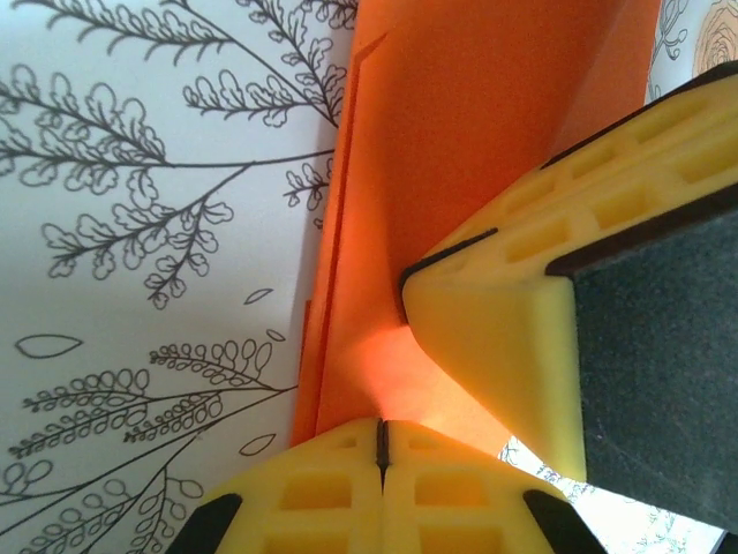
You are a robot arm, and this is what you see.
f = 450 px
what is distance of point column 490, row 431 to the camera
No need to be exact. Reply in plain English.
About 115 mm.

Of the two, point column 151, row 366 and the paper located at column 486, row 127, which is closest to the camera? Reply in plain English.
Point column 151, row 366 is closest.

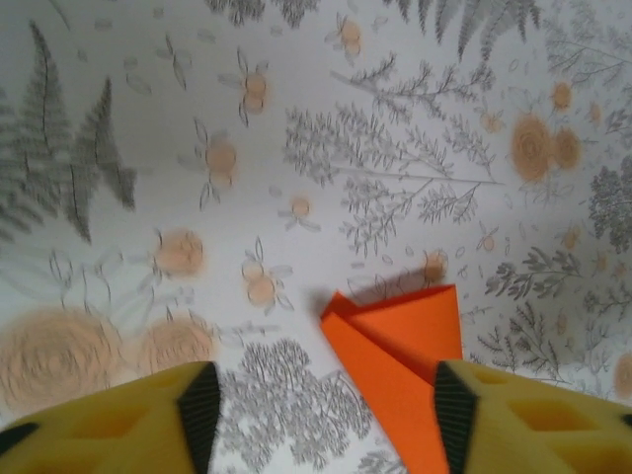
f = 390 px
what is distance of the paper plane located at column 400, row 366 to the camera
No need to be exact. Reply in plain English.
About 187 mm.

Of the two, point column 437, row 352 and point column 128, row 118, which is closest to the camera? Reply in plain English.
Point column 128, row 118 is closest.

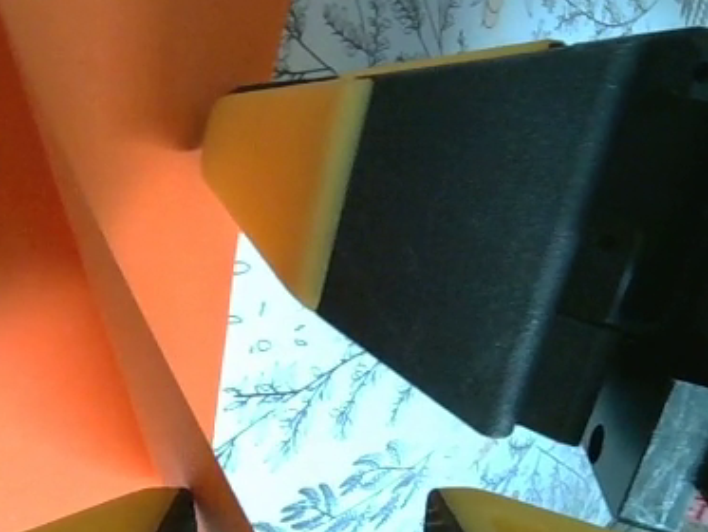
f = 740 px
what is distance of point column 593, row 246 to the camera
No need to be exact. Reply in plain English.
About 106 mm.

Of the two, point column 633, row 259 and point column 57, row 415, which is closest to the camera? Reply in plain English.
Point column 633, row 259 is closest.

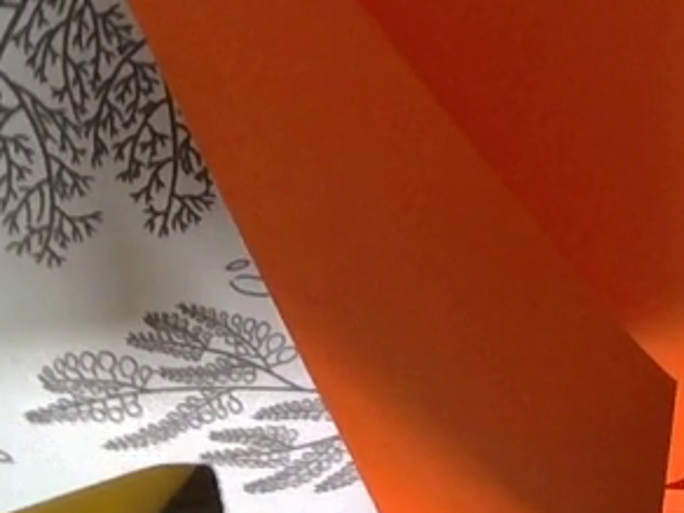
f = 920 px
what is distance of the paper plane located at column 455, row 76 to the camera
No need to be exact. Reply in plain English.
About 105 mm.

